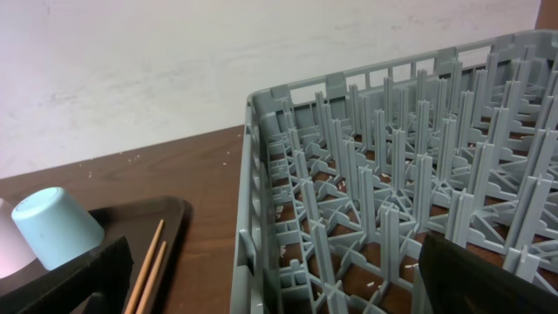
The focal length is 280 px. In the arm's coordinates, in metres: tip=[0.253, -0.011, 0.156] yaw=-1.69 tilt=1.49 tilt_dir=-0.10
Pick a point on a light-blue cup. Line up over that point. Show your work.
Light-blue cup: pixel (63, 232)
Going straight down, the gripper lands: below the image
Gap right in the image ~ -0.287 m
Gap up in the image ~ 0.180 m
Image right, in the arm's axes = (cos(yaw), sin(yaw)) = (cos(-1.69), sin(-1.69)) = (-0.119, -0.993)
Image up, in the arm's axes = (-sin(yaw), cos(yaw)) = (0.993, -0.119)
Move = gap right * image right + gap up * image up = -0.287 * (-0.119, -0.993) + 0.180 * (0.993, -0.119) = (0.213, 0.264) m
Goal = tip + move = (0.253, -0.011) + (0.213, 0.264) = (0.466, 0.253) m
Length of the move = sqrt(0.213**2 + 0.264**2) = 0.339 m
Lined up to begin with (within 0.02 m)? 0.339 >= 0.02, so no
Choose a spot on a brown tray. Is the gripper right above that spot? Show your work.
Brown tray: pixel (131, 219)
Going straight down, the gripper lands: below the image
Gap right in the image ~ -0.250 m
Gap up in the image ~ 0.241 m
Image right, in the arm's axes = (cos(yaw), sin(yaw)) = (cos(-1.69), sin(-1.69)) = (-0.119, -0.993)
Image up, in the arm's axes = (-sin(yaw), cos(yaw)) = (0.993, -0.119)
Move = gap right * image right + gap up * image up = -0.250 * (-0.119, -0.993) + 0.241 * (0.993, -0.119) = (0.269, 0.220) m
Goal = tip + move = (0.253, -0.011) + (0.269, 0.220) = (0.522, 0.209) m
Length of the move = sqrt(0.269**2 + 0.220**2) = 0.348 m
Lined up (within 0.02 m)? 0.348 >= 0.02, so no
